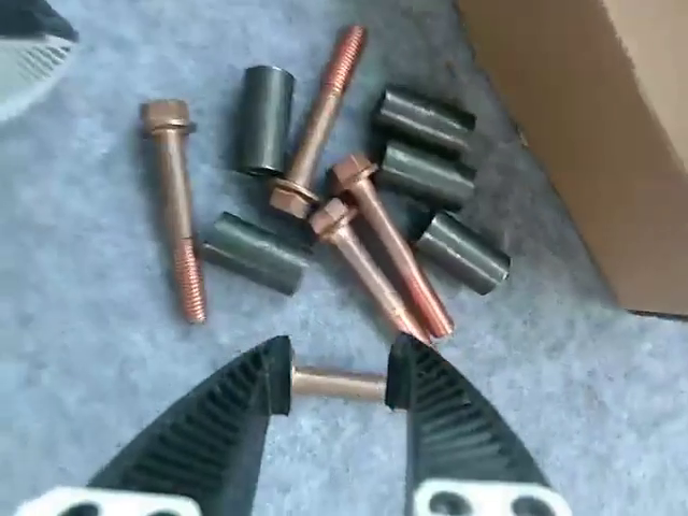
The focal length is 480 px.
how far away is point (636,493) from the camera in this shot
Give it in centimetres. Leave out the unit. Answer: 19.6
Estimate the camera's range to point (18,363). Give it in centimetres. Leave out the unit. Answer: 16.6
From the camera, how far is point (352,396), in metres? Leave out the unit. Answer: 0.178
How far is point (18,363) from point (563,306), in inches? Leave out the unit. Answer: 7.9
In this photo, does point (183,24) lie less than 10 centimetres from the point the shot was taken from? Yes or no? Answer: No.
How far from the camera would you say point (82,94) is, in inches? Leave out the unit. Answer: 6.7
